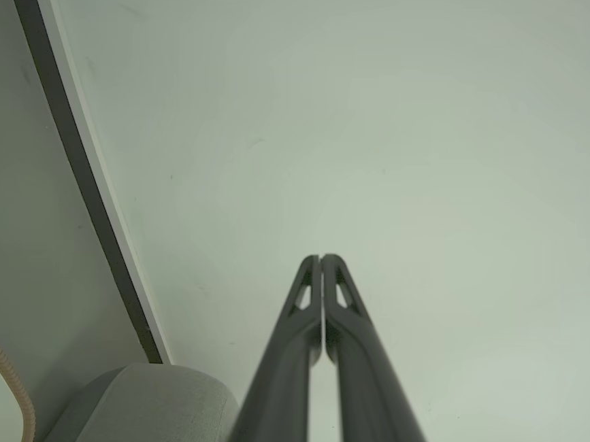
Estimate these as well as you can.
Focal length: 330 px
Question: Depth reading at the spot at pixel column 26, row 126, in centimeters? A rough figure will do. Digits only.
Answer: 58

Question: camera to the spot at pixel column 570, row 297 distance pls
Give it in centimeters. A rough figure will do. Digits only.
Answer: 73

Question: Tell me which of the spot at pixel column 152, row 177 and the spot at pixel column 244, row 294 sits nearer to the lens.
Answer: spot at pixel column 152, row 177

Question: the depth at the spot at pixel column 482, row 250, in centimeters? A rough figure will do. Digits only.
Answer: 69

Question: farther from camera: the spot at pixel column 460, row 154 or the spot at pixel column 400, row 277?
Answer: spot at pixel column 400, row 277

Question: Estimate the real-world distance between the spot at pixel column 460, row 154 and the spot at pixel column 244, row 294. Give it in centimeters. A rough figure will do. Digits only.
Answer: 56

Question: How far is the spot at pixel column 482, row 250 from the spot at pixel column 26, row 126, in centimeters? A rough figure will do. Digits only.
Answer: 90

